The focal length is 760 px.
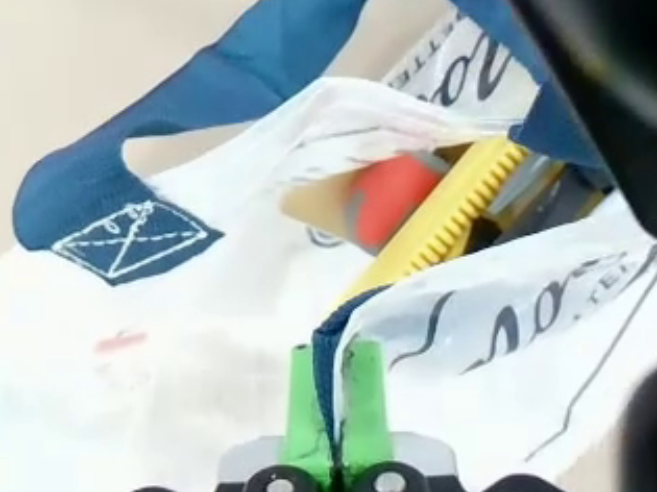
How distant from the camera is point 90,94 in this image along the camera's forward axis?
376 mm

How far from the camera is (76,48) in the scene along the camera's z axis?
1.219 feet

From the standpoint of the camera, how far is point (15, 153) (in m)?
0.392

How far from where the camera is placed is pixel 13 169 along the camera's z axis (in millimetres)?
396

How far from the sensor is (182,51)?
36.3cm

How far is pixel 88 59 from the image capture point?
1.220 ft

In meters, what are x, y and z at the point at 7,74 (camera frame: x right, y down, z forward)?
(-0.176, -0.090, 0.381)

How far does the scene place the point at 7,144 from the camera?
0.392 m

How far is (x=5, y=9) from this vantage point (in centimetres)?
37.2

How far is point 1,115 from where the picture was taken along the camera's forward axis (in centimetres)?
38.8
